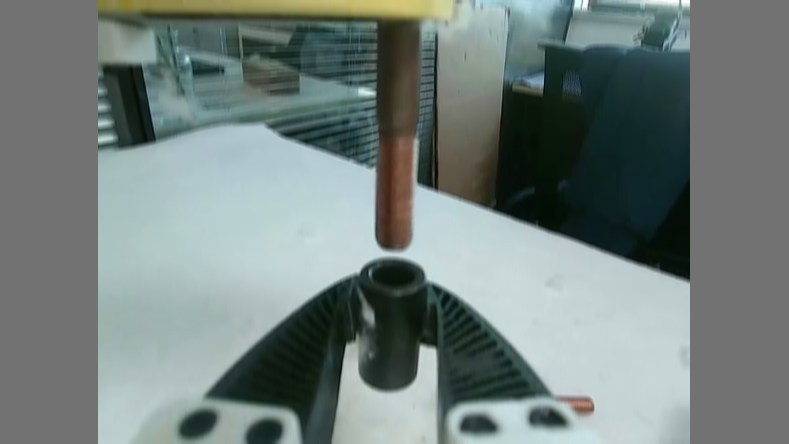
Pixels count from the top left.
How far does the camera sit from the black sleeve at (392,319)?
4.7 inches

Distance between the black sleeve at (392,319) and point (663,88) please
16.0 inches

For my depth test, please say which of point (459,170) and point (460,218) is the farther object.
point (459,170)

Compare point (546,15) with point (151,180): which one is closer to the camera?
point (151,180)

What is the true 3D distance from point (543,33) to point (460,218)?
51.8 inches

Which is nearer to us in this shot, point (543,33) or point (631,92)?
point (631,92)

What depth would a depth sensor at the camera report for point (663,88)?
15.7 inches

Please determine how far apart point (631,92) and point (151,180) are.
21.2 inches

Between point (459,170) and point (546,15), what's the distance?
28.2 inches

